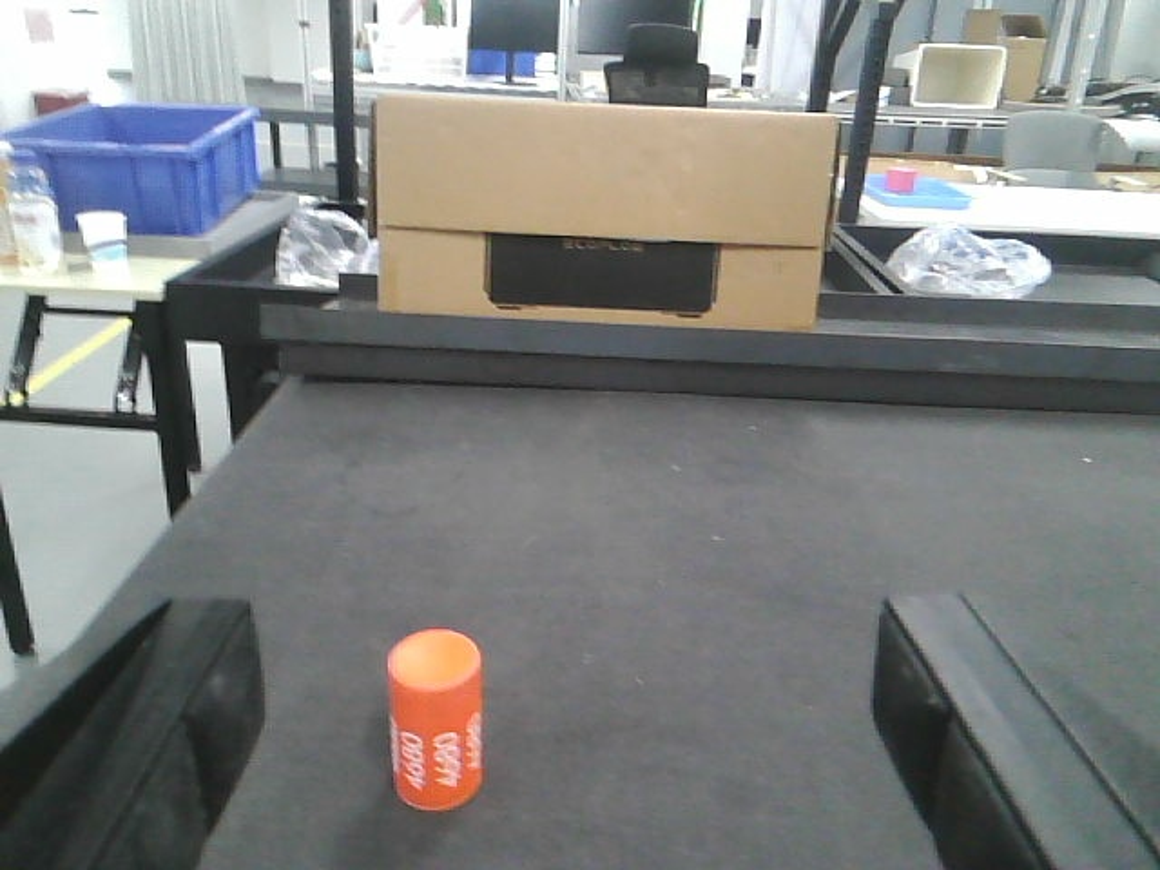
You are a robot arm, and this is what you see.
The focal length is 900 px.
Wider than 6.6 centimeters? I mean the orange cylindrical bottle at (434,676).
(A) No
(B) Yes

A

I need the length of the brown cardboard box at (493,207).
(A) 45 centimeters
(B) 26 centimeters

A

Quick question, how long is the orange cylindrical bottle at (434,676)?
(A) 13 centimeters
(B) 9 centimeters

B

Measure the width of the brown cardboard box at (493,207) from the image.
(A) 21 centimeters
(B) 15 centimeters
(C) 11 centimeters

A

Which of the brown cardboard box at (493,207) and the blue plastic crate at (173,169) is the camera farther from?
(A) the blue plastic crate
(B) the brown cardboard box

A

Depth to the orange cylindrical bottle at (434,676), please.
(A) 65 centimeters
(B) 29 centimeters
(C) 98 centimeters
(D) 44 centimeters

D

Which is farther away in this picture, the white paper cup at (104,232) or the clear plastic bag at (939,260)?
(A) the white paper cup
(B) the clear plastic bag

B

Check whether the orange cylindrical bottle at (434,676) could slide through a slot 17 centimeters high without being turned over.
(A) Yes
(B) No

A

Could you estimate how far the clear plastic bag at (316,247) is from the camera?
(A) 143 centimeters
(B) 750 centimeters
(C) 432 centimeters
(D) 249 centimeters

A

